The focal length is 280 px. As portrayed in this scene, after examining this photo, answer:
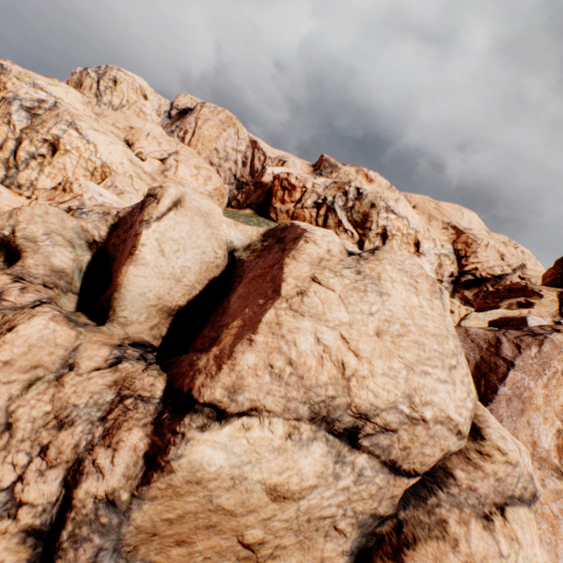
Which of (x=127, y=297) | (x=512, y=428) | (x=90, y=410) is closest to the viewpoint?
(x=90, y=410)

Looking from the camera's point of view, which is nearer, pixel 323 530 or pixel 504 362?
pixel 323 530

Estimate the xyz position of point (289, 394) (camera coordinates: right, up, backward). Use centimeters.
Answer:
(8, -107, -266)

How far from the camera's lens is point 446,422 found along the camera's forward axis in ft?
8.89

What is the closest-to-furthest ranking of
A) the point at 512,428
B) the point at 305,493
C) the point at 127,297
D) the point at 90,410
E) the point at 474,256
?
the point at 305,493 → the point at 90,410 → the point at 127,297 → the point at 512,428 → the point at 474,256

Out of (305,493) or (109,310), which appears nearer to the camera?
(305,493)

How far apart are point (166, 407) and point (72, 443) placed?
936mm

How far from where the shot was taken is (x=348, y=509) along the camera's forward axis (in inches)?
106

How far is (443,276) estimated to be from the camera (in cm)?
6109

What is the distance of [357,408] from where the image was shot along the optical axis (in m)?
2.66

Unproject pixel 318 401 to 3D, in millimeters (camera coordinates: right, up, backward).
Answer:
(345, -1135, -2660)

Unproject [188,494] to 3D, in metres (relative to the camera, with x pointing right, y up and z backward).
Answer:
(-0.79, -1.82, -2.41)

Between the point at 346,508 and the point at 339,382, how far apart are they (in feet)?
3.99

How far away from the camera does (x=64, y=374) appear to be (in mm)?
3230

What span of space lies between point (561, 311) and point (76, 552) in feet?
47.4

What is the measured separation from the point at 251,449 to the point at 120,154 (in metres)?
48.7

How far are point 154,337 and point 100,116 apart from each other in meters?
72.9

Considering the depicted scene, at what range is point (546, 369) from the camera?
518 cm

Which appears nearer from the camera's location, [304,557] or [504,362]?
[304,557]

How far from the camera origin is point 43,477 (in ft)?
8.77

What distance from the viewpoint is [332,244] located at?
3.93m

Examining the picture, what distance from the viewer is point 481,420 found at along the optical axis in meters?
3.21

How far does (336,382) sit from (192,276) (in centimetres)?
327
